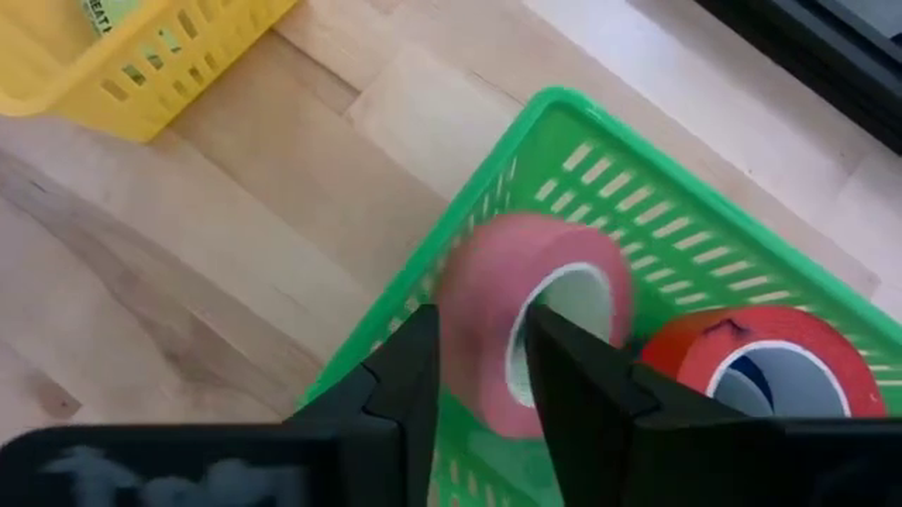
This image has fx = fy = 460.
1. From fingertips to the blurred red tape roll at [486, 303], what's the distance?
0.3 inches
